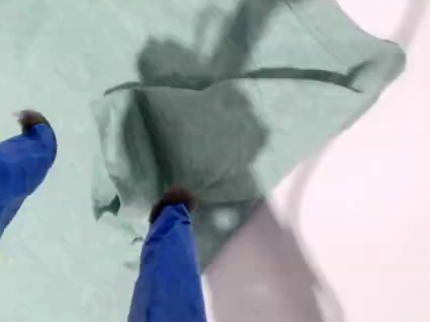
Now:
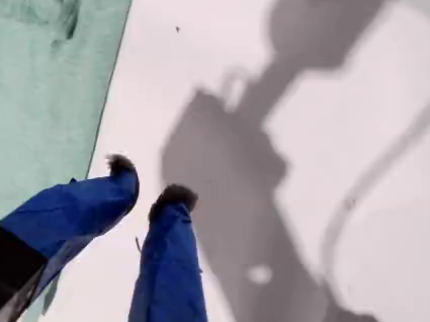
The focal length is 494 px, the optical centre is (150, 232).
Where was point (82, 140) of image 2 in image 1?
[126, 236]
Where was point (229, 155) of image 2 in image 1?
[283, 294]
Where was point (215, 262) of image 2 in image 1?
out of view
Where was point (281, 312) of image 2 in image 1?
out of view
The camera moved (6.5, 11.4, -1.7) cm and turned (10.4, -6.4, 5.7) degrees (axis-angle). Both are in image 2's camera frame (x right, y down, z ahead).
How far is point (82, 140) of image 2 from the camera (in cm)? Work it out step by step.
Same point in image 1: (126, 236)
Lens distortion: small
Without the rotation = (126, 236) rotated by (-10.4, 6.4, -5.7) degrees = (186, 326)
Disparity in y = 326 - 140 = 186 px
Pixels from centre = 326 - 232 = 94 px
Depth = (focal length * move down - pixels from centre * move ahead) / disparity = (494 * 11.4 - 94 * (-1.7)) / 186 = (5631.6 - (-159.8)) / 186 = 5791.4 / 186 = 31.1 cm
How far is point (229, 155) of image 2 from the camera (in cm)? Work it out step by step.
Same point in image 1: (283, 294)
Lens distortion: small
Without the rotation = (283, 294) rotated by (-10.4, 6.4, -5.7) degrees = (362, 375)
Disparity in y = 375 - 155 = 220 px
Pixels from centre = 375 - 232 = 143 px
Depth = (focal length * move down - pixels from centre * move ahead) / disparity = (494 * 11.4 - 143 * (-1.7)) / 220 = (5631.6 - (-243.1)) / 220 = 5874.7 / 220 = 26.7 cm
